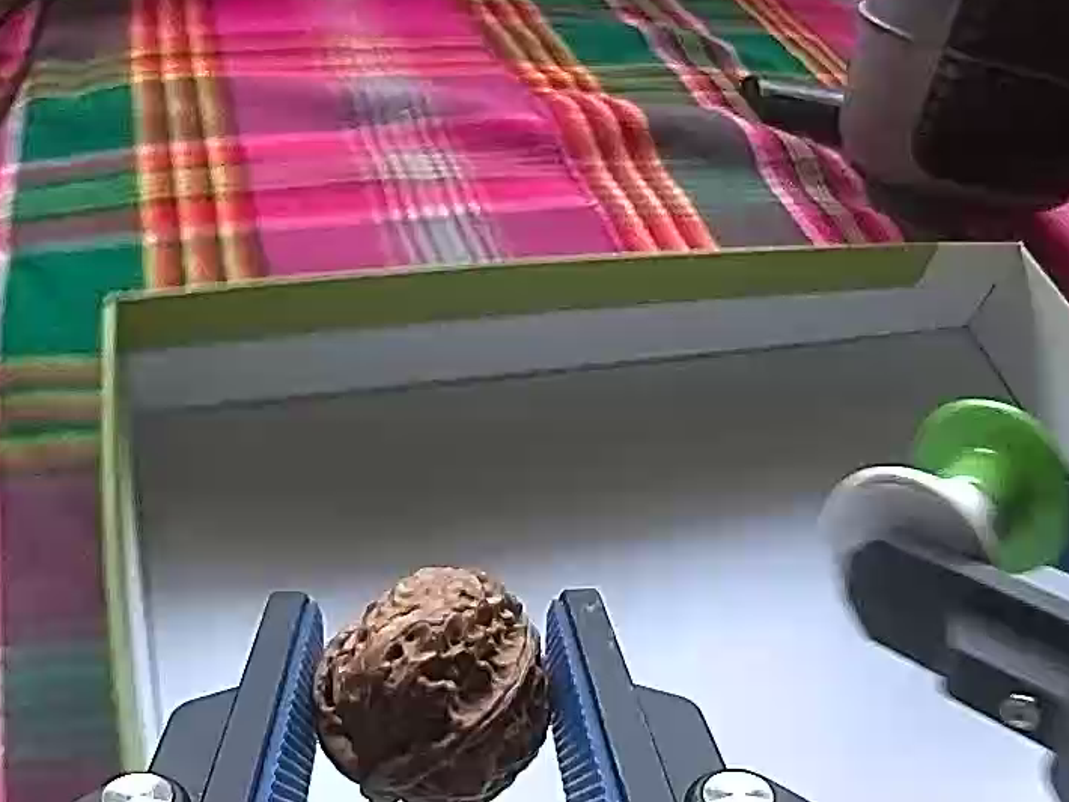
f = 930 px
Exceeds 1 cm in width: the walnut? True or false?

True

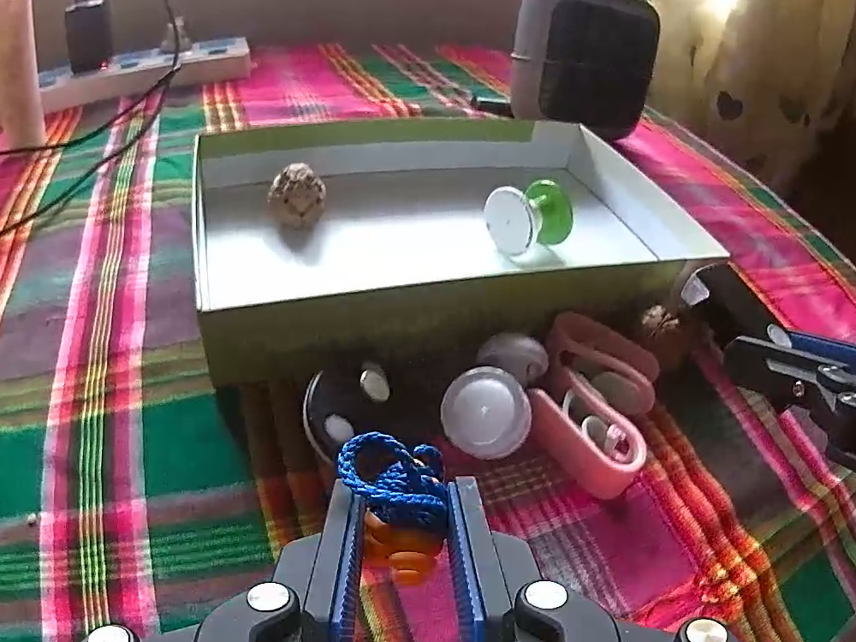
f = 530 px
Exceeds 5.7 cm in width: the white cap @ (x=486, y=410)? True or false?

False

